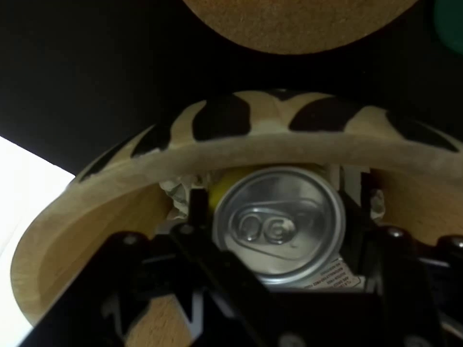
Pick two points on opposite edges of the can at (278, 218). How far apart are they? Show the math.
Physical span ≈ 5.3 cm
Opposite edges: (235, 183), (331, 260)
Apparent span = sqrt((331 - 235)^2 + (260 - 183)^2) = 123 px
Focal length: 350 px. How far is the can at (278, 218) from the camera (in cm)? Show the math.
Distance from the camera = focal length * physical span / apparent span = 350 * 5.3 / 123 = 15.1 cm
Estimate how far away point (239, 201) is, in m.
0.148
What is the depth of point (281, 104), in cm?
14.4
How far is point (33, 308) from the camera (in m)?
0.213
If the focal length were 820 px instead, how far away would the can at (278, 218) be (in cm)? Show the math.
Distance from the camera = focal length * physical span / apparent span = 820 * 5.3 / 123 = 35.3 cm
